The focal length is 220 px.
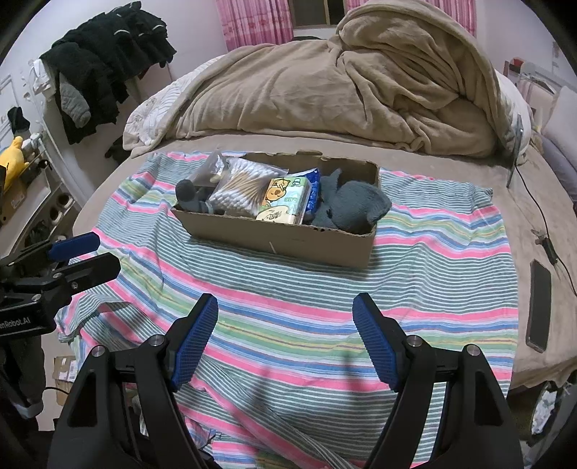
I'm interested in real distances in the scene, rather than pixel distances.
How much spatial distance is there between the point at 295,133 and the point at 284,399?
531 mm

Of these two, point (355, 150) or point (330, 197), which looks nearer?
point (330, 197)

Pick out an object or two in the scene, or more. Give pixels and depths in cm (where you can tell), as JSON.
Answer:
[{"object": "shallow cardboard box", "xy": [282, 241], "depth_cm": 24.1}, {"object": "heaped beige duvet", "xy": [360, 90], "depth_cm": 39.8}, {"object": "striped cloth", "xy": [432, 260], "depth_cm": 23.4}, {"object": "cable", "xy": [546, 223]}, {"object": "phone", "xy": [539, 306]}, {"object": "cartoon dog", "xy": [285, 202], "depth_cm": 22.7}]

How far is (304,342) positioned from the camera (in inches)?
8.58

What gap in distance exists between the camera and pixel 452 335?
171mm

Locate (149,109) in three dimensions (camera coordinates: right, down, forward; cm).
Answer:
(-52.6, -49.3, 63.5)

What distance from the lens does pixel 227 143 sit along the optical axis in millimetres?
540

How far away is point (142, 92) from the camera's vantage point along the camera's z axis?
3.842 ft

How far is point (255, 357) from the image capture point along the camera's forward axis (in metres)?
0.222

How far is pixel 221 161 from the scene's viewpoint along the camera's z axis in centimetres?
29.3

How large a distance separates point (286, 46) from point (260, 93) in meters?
0.310

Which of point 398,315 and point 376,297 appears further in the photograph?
point 376,297

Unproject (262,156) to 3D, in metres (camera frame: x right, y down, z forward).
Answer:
(-0.032, -0.117, 0.306)

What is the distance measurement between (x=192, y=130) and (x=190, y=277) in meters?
0.506

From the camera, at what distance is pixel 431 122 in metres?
0.375

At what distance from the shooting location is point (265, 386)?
0.188 meters

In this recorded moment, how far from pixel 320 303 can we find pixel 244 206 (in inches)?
5.48

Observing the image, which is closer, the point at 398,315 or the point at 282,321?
the point at 398,315
